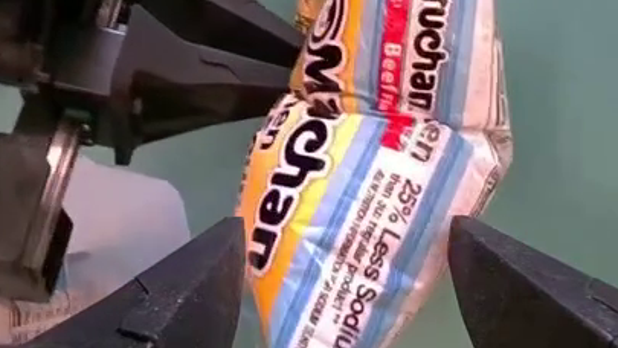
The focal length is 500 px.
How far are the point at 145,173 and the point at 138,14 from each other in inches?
5.21

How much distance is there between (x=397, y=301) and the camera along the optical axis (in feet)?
0.357

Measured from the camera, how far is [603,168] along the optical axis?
14.0 cm

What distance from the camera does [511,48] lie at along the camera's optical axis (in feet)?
0.513

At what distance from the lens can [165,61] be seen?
15.3 centimetres

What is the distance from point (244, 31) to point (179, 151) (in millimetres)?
91

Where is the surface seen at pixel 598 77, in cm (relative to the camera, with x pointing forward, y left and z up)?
(14.1, -8.4, 2.8)

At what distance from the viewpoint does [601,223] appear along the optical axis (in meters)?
0.140

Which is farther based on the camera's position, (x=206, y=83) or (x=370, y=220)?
(x=206, y=83)

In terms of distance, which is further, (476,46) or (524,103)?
(524,103)

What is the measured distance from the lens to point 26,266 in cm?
11.6

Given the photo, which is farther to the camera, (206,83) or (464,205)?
(206,83)

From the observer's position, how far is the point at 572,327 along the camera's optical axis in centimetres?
6.7

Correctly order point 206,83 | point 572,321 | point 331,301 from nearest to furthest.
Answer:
point 572,321 < point 331,301 < point 206,83

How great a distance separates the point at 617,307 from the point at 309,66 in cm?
8.7

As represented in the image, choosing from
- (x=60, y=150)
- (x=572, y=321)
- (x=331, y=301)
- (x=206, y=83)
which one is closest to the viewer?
(x=572, y=321)

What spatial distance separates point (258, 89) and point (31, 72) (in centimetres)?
6.9

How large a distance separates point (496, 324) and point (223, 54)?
0.121 meters

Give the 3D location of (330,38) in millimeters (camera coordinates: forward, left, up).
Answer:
(125, -5, 34)

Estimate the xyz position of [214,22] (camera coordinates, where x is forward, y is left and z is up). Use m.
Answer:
(0.178, 0.034, 0.055)

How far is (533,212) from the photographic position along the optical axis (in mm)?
150

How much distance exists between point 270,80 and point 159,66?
40 millimetres

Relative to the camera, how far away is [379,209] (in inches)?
4.35
